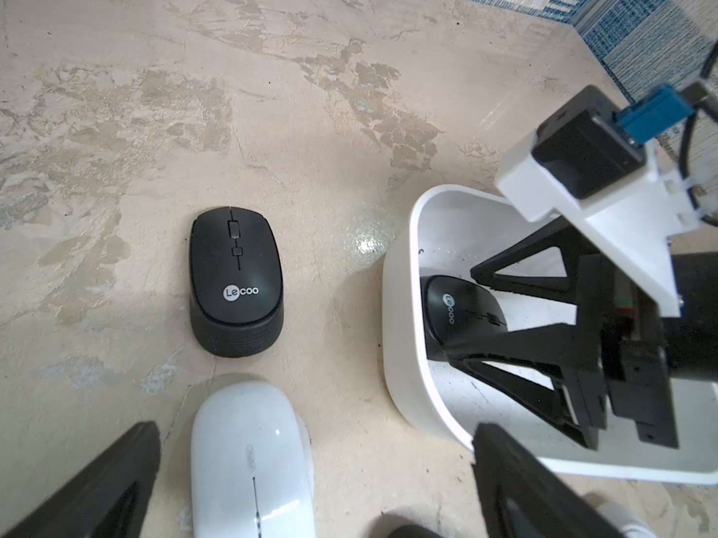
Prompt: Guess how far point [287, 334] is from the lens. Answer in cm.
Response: The distance between the lens and point [287, 334] is 21.9 centimeters.

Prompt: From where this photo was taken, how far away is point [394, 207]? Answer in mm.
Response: The camera sees point [394, 207] at a depth of 299 millimeters.

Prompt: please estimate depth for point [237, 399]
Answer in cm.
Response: In this image, the depth of point [237, 399] is roughly 17.7 centimeters.

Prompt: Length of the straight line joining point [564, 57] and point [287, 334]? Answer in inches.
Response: distance from point [564, 57] to point [287, 334] is roughly 25.5 inches

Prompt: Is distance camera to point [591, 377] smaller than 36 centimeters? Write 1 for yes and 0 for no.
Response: 1

